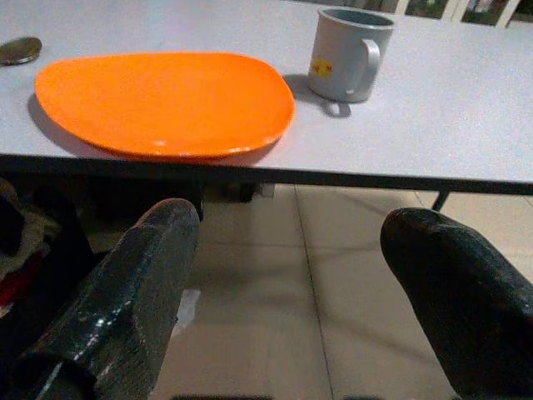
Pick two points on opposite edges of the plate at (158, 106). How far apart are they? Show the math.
True span: about 20.9 cm
Edges: (41, 106), (295, 106)
Span in pixels = 295 - 41 = 254 px
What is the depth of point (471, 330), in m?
0.066
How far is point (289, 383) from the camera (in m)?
0.783
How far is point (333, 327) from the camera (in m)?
0.894
